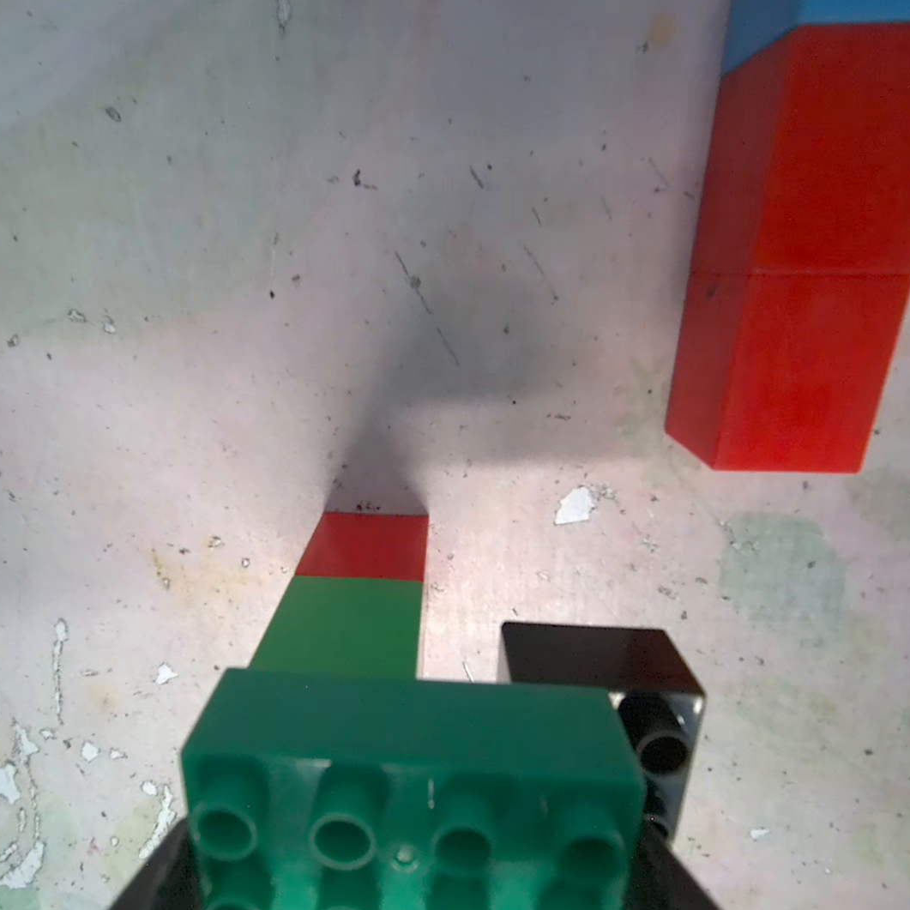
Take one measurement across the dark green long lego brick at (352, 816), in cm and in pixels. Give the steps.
Actual span ≈ 5.7 cm
Edges: (188, 808), (637, 832)
Apparent span = √((637 - 188)² + (832 - 808)²) = 450 px
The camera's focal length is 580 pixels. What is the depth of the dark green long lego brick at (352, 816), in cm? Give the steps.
Depth = focal length × actual span / apparent span = 580 × 5.7 / 450 = 7.3 cm
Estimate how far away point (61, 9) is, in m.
0.142
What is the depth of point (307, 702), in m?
0.082
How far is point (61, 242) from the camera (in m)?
0.160
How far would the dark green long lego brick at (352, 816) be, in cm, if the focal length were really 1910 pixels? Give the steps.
Depth = focal length × actual span / apparent span = 1910 × 5.7 / 450 = 24.2 cm
